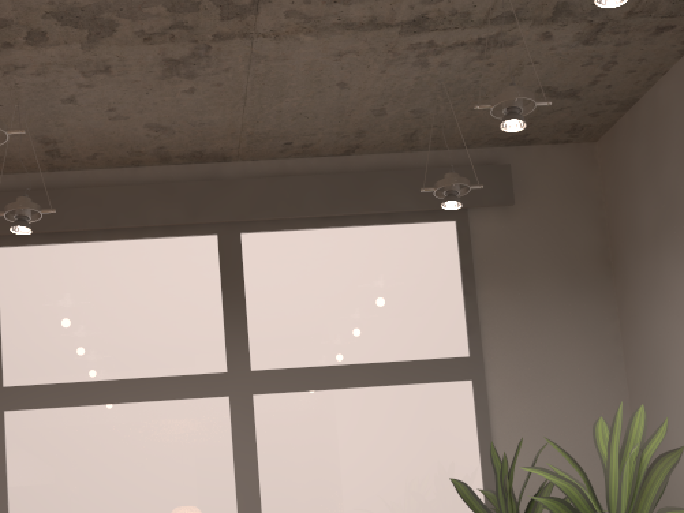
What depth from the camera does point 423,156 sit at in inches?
208

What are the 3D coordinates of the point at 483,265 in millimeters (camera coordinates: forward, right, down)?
(5200, 598, 42)

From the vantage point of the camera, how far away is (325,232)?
5.14 meters

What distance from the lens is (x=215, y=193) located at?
507 centimetres

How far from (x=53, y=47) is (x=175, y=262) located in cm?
137

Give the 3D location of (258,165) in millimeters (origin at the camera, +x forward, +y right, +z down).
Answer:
(5180, -358, -385)

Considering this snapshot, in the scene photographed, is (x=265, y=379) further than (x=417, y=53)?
Yes

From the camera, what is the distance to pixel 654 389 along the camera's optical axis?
487cm

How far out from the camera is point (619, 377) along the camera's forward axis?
203 inches

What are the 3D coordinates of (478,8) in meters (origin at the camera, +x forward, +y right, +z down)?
(3.93, 0.43, -0.78)

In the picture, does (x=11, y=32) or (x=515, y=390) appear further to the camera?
(x=515, y=390)

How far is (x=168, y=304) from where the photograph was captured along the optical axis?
498 cm

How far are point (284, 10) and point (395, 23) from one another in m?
0.39

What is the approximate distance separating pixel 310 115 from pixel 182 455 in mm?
1454

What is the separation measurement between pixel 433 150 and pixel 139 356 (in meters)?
1.54

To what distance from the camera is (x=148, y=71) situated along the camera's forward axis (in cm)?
413

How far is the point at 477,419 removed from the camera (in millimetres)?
5022

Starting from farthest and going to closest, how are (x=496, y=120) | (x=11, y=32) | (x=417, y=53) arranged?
(x=496, y=120) > (x=417, y=53) > (x=11, y=32)

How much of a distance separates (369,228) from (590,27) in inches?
54.2

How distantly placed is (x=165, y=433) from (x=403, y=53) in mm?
1798

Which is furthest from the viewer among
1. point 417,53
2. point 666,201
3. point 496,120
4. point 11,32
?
point 496,120

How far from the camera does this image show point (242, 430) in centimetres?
488

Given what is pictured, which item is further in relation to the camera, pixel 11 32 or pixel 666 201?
pixel 666 201
